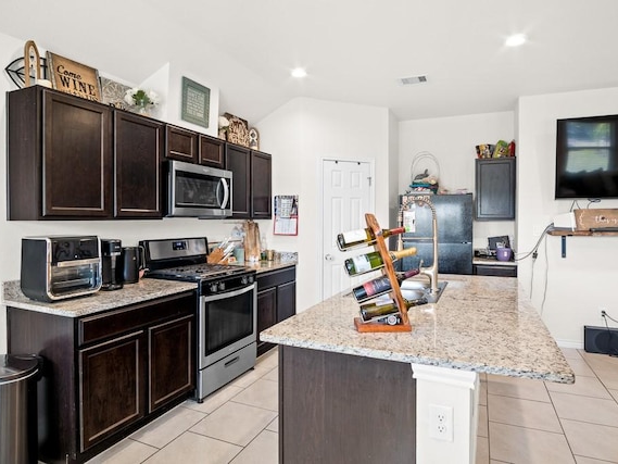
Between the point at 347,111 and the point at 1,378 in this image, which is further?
the point at 347,111

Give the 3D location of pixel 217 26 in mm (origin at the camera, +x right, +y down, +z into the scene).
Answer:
(-672, -1515, 2888)

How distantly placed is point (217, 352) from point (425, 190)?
317 centimetres

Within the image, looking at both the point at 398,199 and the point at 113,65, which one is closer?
the point at 113,65

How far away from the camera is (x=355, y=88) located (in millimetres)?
4125

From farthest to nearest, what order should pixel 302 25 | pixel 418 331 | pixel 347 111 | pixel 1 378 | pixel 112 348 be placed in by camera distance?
pixel 347 111 > pixel 302 25 > pixel 112 348 > pixel 1 378 > pixel 418 331

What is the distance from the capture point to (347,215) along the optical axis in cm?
465

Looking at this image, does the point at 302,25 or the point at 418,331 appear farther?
the point at 302,25

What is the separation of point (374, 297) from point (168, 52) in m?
2.62

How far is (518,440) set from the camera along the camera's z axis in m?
2.43

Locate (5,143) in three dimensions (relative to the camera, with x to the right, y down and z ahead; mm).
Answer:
(-1825, -530, 2378)

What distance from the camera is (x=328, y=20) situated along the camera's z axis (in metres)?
2.76

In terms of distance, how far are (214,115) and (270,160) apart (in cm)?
98

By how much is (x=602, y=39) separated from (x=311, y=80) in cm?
244

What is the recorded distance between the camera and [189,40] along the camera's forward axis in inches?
120

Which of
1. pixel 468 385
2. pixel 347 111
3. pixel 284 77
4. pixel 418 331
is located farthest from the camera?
pixel 347 111

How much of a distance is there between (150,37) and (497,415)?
12.1 feet

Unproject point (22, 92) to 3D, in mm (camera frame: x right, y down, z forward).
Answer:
(-1662, -807, 2288)

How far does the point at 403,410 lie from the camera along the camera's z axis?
1.40 m

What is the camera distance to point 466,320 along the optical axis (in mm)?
1735

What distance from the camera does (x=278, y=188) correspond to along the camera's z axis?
4.57 m

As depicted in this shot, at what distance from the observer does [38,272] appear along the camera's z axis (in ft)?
7.29

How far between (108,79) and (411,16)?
227 cm
